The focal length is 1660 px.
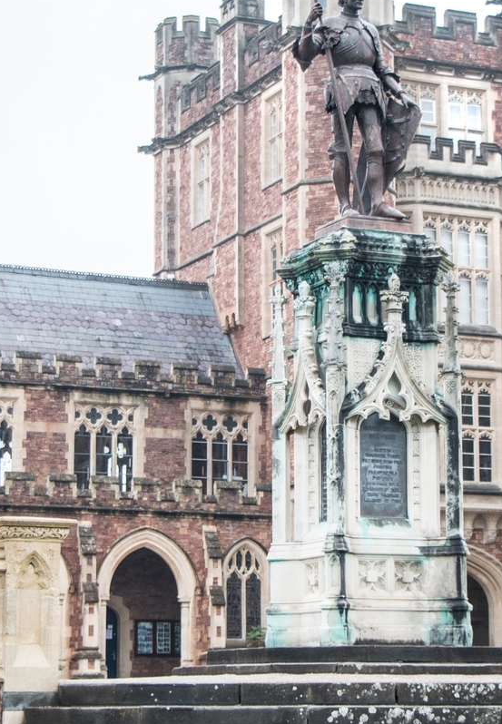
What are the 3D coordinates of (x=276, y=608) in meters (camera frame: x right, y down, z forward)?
(0.26, 2.57, 17.21)

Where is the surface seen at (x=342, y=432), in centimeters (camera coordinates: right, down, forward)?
(93, 71, 1680)

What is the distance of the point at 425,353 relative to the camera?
17.4 meters

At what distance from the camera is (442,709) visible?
13204mm

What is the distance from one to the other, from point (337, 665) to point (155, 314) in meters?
30.4

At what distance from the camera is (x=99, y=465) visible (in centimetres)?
4092

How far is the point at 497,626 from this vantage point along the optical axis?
4033 centimetres

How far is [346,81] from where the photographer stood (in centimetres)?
1808

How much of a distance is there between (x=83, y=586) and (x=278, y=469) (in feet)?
64.4

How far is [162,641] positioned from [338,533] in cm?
2486

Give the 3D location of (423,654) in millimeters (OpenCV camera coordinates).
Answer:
(1671, 2837, 15975)

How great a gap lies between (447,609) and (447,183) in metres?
25.5

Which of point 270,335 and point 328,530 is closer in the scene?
point 328,530

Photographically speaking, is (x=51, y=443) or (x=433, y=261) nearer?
(x=433, y=261)

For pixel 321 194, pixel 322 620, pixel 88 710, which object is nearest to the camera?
pixel 88 710

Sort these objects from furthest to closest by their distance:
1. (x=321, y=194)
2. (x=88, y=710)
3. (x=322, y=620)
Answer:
1. (x=321, y=194)
2. (x=322, y=620)
3. (x=88, y=710)

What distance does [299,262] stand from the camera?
1785 cm

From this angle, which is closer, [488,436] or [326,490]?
[326,490]

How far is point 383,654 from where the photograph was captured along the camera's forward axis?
15.9 m

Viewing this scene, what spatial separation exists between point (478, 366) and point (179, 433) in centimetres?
770

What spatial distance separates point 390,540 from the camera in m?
16.8

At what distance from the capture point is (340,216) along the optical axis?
59.4 feet

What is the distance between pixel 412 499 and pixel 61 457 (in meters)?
24.3
